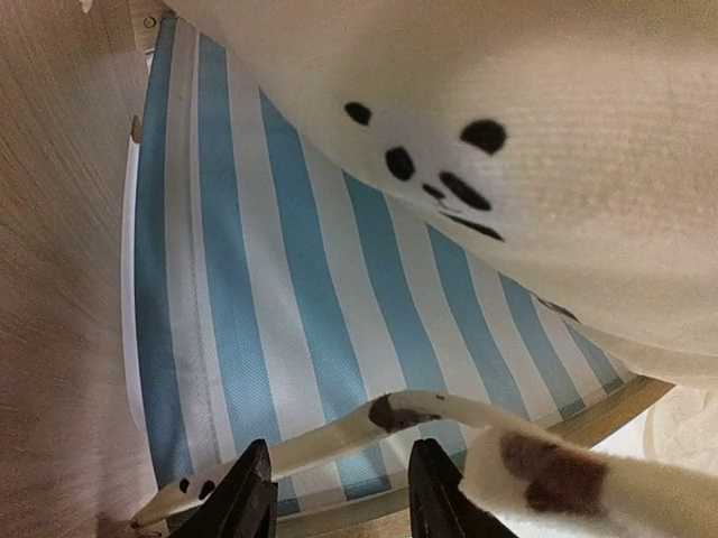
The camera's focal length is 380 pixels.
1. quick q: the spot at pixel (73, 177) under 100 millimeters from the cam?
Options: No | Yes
No
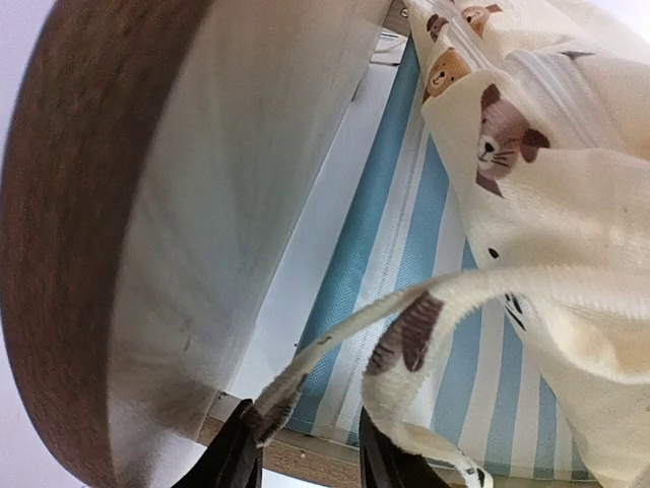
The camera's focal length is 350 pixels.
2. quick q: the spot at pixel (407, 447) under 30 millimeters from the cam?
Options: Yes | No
No
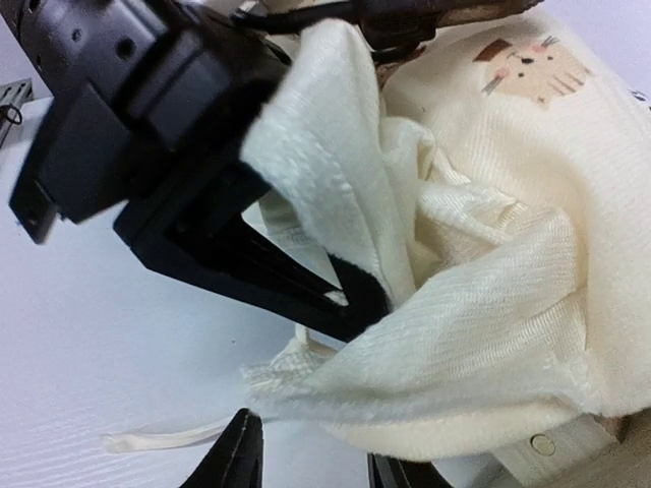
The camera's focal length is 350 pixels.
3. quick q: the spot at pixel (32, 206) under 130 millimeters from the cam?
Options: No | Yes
Yes
